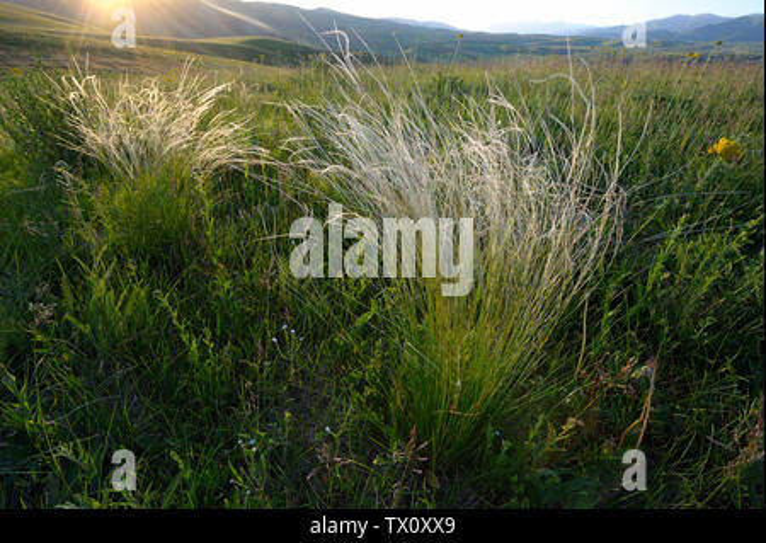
The width across the clump of grass seen at [513, 237] works out to 495 millimetres.
